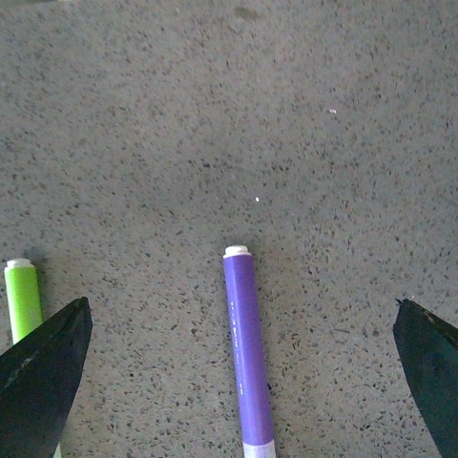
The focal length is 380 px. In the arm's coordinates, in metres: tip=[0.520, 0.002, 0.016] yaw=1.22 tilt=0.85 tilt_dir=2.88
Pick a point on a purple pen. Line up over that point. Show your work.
Purple pen: at (248, 353)
Spot straight below the gripper: (237, 336)
Gap right in the image ≈ 0.005 m
Gap up in the image ≈ -0.008 m
Image right, in the arm's axes = (cos(yaw), sin(yaw)) = (cos(1.22), sin(1.22)) = (0.344, 0.939)
Image up, in the arm's axes = (-sin(yaw), cos(yaw)) = (-0.939, 0.344)
Move = gap right · image right + gap up · image up = 0.005 · (0.344, 0.939) + (-0.008) · (-0.939, 0.344) = (0.009, 0.002) m
New position = tip + move = (0.520, 0.002) + (0.009, 0.002) = (0.529, 0.004) m
Length of the move = √(0.009² + 0.002²) = 0.009 m
Lined up before moving (within 0.02 m)? 0.009 < 0.02, so yes
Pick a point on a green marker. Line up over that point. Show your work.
Green marker: at (19, 272)
Spot straight below the gripper: (237, 336)
Gap right in the image ≈ -0.116 m
Gap up in the image ≈ 0.031 m
Image right, in the arm's axes = (cos(yaw), sin(yaw)) = (cos(1.22), sin(1.22)) = (0.344, 0.939)
Image up, in the arm's axes = (-sin(yaw), cos(yaw)) = (-0.939, 0.344)
Move = gap right · image right + gap up · image up = -0.116 · (0.344, 0.939) + 0.031 · (-0.939, 0.344) = (-0.069, -0.098) m
New position = tip + move = (0.520, 0.002) + (-0.069, -0.098) = (0.451, -0.096) m
Length of the move = √((-0.069)² + (-0.098)²) = 0.120 m
Lined up before moving (within 0.02 m)? 0.120 ≥ 0.02, so no
